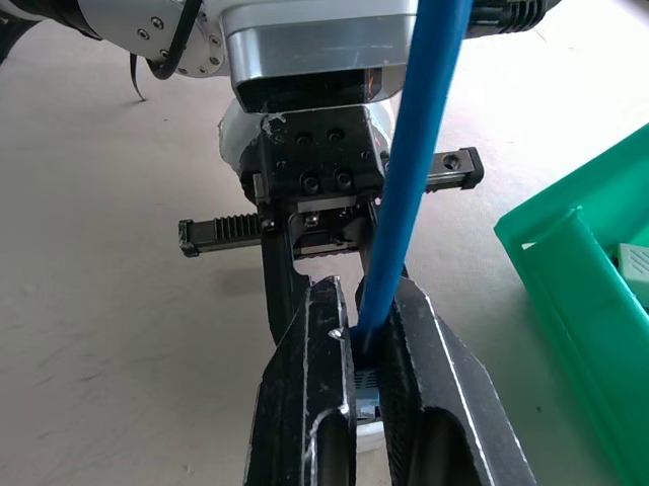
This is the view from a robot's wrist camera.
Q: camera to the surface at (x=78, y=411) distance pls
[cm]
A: 15.1
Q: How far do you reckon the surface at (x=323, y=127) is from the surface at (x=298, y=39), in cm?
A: 4.0
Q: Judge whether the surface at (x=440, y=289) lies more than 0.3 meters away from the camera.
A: no
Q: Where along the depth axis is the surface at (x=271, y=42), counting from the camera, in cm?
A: 8.6
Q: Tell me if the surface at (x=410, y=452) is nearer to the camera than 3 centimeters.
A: no
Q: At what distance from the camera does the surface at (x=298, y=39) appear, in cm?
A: 8.7
